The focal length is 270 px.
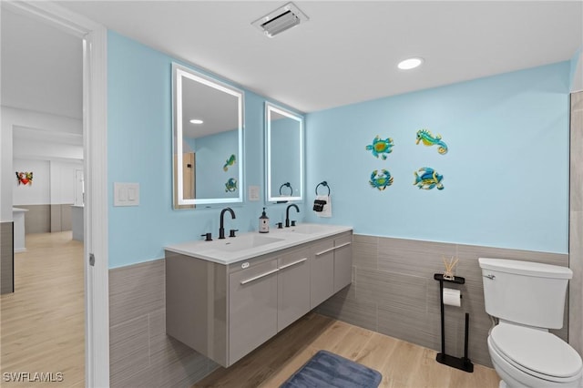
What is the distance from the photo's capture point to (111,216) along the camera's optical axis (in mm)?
1522

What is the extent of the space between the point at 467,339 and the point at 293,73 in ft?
8.22

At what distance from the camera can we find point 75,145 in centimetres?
675

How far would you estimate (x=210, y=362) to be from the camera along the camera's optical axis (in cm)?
202

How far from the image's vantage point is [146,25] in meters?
1.47

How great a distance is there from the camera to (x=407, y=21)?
4.74 feet

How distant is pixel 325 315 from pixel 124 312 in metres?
2.05

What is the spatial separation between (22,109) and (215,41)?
3.80 meters

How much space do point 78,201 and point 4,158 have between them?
587 centimetres

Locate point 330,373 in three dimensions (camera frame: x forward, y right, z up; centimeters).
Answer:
(201, 29, -135)

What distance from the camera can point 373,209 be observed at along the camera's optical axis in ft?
8.80

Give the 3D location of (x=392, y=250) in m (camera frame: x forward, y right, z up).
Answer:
(2.55, 0.96, -0.53)

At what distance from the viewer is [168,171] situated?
5.90ft

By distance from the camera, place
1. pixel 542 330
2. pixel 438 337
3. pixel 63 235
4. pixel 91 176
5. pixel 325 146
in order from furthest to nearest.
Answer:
pixel 63 235 → pixel 325 146 → pixel 438 337 → pixel 542 330 → pixel 91 176

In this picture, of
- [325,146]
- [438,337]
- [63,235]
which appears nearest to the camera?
[438,337]

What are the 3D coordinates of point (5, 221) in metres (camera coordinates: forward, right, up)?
(3.46, -3.68, -0.36)

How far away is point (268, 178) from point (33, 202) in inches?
356

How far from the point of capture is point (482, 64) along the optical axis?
192 centimetres

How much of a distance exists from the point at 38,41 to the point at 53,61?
0.33m

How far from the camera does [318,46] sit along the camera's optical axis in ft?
5.57

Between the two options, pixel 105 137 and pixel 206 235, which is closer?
pixel 105 137

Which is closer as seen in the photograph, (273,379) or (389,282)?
(273,379)

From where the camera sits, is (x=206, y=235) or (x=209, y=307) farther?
(x=206, y=235)
